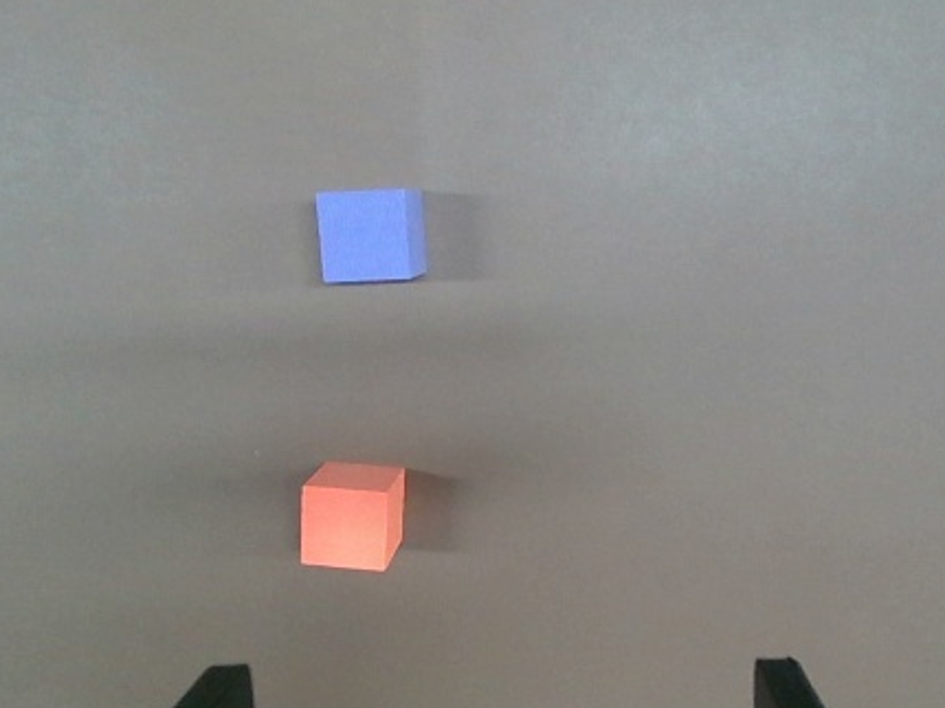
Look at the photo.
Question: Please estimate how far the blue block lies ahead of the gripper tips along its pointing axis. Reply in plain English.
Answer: The forward distance from the fingertips along the gripper's pointing direction to the blue block is 0.42 metres.

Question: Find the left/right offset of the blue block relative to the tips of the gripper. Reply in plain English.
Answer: To line the gripper up with the blue block, it needs to move 0.11 metres left.

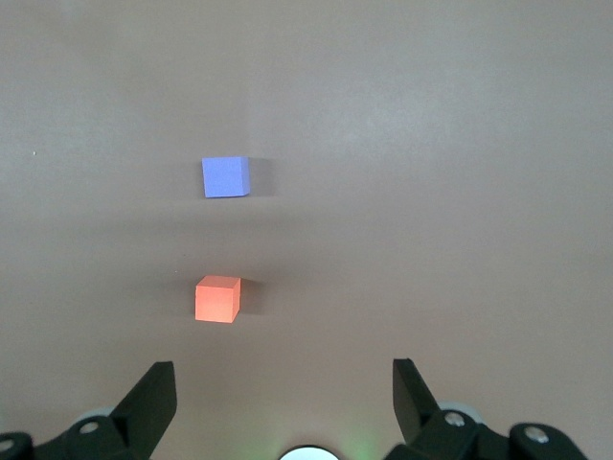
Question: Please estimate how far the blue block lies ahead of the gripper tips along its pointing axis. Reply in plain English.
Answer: The forward distance from the fingertips along the gripper's pointing direction to the blue block is 0.42 metres.

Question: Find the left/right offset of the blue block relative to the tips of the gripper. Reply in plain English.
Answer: To line the gripper up with the blue block, it needs to move 0.11 metres left.

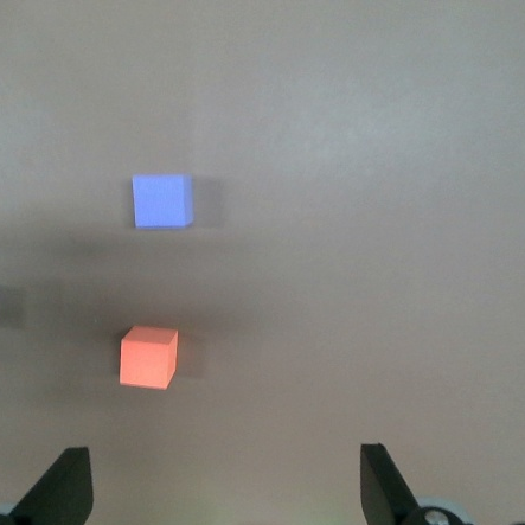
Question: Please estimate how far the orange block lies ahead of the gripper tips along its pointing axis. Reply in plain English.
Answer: The forward distance from the fingertips along the gripper's pointing direction to the orange block is 0.41 metres.

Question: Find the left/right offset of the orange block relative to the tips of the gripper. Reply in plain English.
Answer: To line the gripper up with the orange block, it needs to move 0.12 metres left.

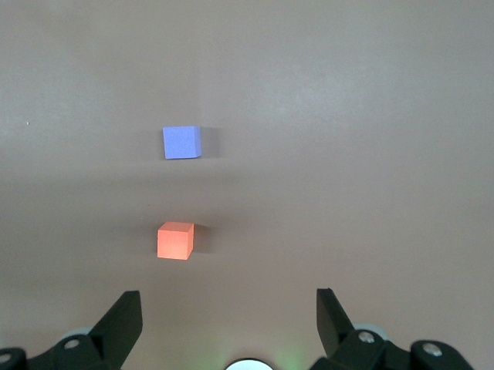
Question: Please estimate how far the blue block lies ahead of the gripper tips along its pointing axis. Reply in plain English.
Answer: The forward distance from the fingertips along the gripper's pointing direction to the blue block is 0.42 metres.

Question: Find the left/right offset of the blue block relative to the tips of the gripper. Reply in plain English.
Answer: To line the gripper up with the blue block, it needs to move 0.11 metres left.

